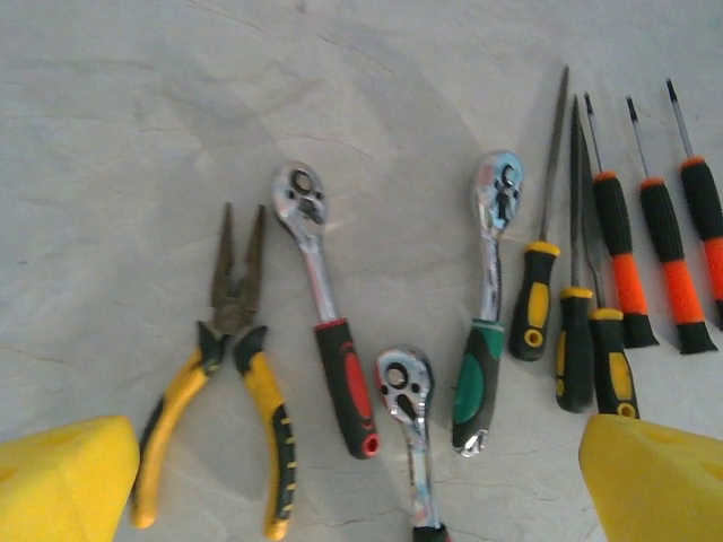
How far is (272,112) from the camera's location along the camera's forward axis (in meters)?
0.251

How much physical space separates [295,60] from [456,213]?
130 millimetres

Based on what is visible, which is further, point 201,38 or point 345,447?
point 201,38

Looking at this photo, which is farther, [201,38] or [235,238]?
[201,38]

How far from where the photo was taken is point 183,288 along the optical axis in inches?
9.15

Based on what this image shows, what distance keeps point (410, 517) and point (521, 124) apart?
21.8 cm

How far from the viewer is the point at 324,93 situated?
25.4 centimetres

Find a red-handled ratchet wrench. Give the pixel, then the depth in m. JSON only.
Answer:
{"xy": [328, 338], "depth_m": 0.213}

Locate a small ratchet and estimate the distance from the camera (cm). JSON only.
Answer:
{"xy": [410, 419], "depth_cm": 20.7}

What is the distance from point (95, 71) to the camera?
25.4cm

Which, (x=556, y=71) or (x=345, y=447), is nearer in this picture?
(x=345, y=447)

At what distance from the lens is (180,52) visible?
0.257 meters

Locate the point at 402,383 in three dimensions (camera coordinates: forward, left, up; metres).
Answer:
(0.207, -0.022, -0.052)

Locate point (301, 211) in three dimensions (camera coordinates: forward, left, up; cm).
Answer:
(22.2, 2.7, 3.0)

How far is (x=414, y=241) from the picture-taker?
23.9 centimetres

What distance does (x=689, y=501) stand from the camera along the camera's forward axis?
6.5cm

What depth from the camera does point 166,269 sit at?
23.4 centimetres

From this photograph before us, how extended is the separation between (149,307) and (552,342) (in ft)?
0.693

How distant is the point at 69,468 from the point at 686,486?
97 millimetres

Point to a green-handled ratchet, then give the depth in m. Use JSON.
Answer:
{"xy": [486, 328], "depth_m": 0.213}
